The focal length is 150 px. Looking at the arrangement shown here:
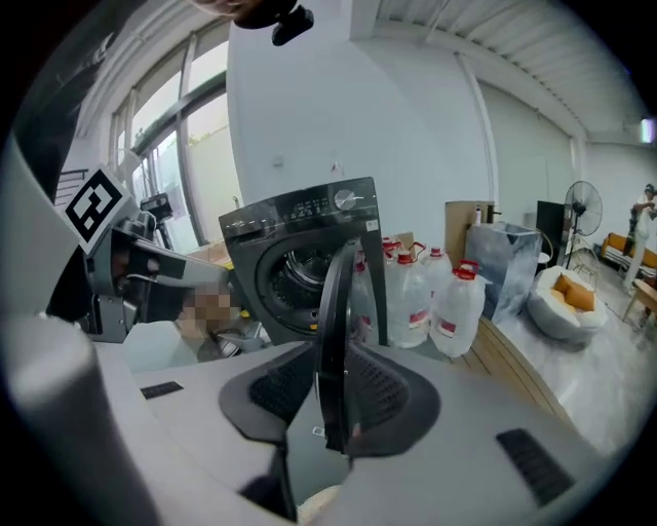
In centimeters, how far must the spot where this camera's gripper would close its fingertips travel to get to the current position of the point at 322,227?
43.9

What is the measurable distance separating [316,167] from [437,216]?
115.2cm

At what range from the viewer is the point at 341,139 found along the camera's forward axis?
1.045 metres

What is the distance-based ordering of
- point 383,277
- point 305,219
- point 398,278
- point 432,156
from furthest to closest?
point 432,156 > point 398,278 > point 383,277 > point 305,219

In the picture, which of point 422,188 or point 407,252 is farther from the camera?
point 422,188

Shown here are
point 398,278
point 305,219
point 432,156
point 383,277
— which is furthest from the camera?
point 432,156

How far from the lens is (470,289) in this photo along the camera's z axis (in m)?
0.610

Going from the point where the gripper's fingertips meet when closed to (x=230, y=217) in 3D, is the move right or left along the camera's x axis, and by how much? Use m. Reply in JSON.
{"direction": "left", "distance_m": 0.380}

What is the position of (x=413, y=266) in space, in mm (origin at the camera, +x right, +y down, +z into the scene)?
(394, 15, 691)

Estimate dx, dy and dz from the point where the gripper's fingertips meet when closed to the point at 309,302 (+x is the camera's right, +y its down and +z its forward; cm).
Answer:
(-10.1, 14.5, 66.2)

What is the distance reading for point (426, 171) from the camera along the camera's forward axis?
1099 mm

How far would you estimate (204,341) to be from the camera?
106.5 cm

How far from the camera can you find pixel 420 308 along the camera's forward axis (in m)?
0.696

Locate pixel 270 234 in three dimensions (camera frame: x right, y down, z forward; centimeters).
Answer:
(-21.5, -10.3, 52.9)

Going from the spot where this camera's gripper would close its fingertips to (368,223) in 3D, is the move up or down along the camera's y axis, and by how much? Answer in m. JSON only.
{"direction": "up", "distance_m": 0.188}

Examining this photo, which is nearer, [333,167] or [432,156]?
[333,167]

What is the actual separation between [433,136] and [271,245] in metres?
1.593

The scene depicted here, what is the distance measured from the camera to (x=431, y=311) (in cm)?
82.6

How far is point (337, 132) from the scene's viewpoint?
3.361 feet

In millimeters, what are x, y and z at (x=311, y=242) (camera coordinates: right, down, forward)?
(-67, -72, 536)

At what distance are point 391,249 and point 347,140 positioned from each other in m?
0.956

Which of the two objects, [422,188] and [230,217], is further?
[422,188]

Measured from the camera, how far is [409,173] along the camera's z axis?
111.6 cm

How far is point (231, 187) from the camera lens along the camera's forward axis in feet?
4.846

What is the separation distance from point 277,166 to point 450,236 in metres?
1.692

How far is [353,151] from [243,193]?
1005 millimetres

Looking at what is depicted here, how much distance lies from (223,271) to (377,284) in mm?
533
